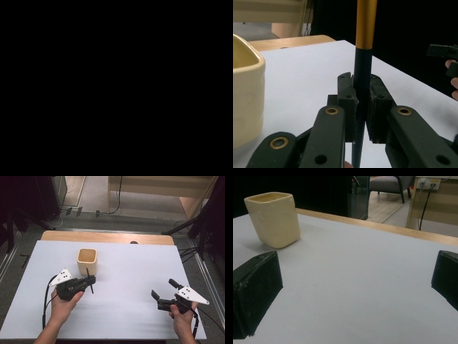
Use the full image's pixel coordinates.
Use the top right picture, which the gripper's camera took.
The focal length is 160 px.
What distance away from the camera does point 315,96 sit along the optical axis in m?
0.311

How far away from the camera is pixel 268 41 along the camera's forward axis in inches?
19.40

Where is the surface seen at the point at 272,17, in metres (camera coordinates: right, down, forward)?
(-0.733, -0.666, 1.582)

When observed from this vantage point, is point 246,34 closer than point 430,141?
No

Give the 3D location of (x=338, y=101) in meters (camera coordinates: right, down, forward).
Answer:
(-0.004, 0.009, 0.081)

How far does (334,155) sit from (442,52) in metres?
0.364

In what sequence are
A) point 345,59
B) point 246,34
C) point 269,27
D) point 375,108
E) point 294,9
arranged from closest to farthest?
point 375,108 → point 345,59 → point 294,9 → point 246,34 → point 269,27

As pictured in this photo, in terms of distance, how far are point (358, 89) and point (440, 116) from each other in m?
0.366

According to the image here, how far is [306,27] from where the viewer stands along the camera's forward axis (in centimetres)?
184.8

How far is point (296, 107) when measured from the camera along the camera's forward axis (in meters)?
0.272

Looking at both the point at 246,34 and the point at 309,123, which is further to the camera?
the point at 246,34

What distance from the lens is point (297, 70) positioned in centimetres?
36.6

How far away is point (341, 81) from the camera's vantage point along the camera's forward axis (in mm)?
99

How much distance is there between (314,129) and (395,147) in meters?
0.039

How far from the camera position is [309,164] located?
0.156ft

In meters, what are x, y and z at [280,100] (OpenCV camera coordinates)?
(-0.113, 0.028, 0.276)

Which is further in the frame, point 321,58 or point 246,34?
point 246,34

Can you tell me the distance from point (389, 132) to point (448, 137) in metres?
0.320

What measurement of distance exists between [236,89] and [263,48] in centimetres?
34.8

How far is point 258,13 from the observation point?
1471mm

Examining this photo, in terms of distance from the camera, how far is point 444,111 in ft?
1.324

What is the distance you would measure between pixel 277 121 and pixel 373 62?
0.375m

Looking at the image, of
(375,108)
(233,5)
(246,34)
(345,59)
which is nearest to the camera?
(375,108)
